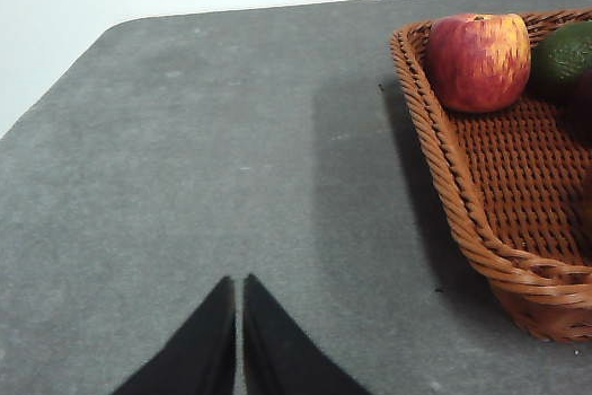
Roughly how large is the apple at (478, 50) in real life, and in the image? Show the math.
Real size ≈ 6.7 cm
Edge pixels: (478, 14), (478, 112)
Apparent size = 112 − 14 = 98 px
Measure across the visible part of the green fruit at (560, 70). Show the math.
Real size ≈ 5.3 cm
Edge pixels: (560, 27), (560, 102)
Apparent size = 102 − 27 = 75 px
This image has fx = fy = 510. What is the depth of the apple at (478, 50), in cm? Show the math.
Depth = focal length × real size ÷ apparent size = 510 × 6.7 ÷ 98 = 34.9 cm
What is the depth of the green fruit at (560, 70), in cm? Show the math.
Depth = focal length × real size ÷ apparent size = 510 × 5.3 ÷ 75 = 36.0 cm
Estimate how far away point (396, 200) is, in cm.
32.6
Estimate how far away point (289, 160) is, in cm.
37.9
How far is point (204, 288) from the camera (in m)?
0.282
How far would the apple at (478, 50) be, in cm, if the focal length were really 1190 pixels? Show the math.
Depth = focal length × real size ÷ apparent size = 1190 × 6.7 ÷ 98 = 81.4 cm
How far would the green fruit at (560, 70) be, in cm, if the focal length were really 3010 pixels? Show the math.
Depth = focal length × real size ÷ apparent size = 3010 × 5.3 ÷ 75 = 212.7 cm
